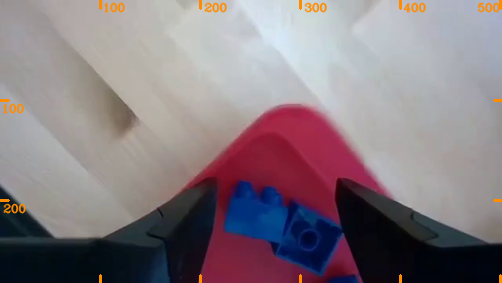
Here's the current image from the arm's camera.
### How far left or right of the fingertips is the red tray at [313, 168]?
Right: 3.0cm

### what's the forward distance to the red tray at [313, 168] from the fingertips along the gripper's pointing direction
5.7cm

